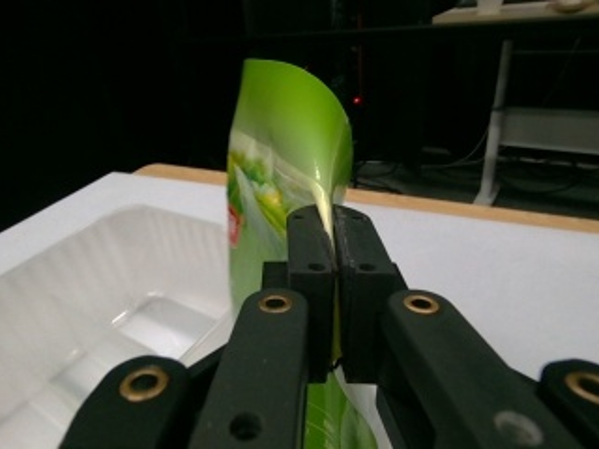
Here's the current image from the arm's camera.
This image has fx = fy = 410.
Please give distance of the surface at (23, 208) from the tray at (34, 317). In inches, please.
39.2 in
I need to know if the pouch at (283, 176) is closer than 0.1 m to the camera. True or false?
false
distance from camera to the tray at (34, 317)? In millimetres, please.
288 mm
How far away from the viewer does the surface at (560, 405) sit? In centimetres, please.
5.6 cm
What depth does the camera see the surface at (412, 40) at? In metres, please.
1.010 m
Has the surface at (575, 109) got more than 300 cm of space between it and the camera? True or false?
false
